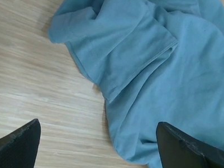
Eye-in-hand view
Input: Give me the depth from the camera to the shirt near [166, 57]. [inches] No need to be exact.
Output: 12
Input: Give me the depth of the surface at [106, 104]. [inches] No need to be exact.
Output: 12
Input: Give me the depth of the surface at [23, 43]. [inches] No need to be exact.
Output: 10
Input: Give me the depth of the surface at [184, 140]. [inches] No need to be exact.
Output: 4
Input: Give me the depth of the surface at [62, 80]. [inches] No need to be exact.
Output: 11
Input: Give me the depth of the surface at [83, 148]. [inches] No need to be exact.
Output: 12
